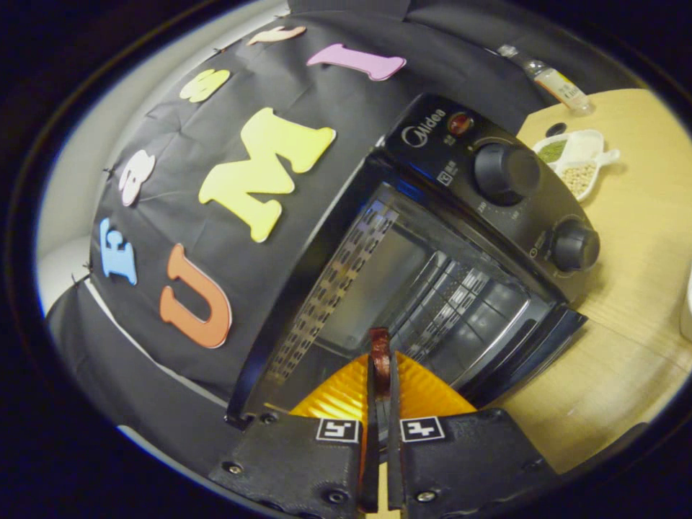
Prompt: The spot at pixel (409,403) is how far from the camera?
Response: Looks like 7.7 cm.

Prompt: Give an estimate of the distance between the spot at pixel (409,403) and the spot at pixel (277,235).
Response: My estimate is 51.9 cm.

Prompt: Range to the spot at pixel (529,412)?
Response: I'd estimate 9.1 cm.

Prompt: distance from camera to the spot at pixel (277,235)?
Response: Approximately 54.0 cm.

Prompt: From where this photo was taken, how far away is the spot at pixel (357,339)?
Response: It's 35.3 cm away.

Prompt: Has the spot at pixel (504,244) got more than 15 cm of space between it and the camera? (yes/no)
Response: No

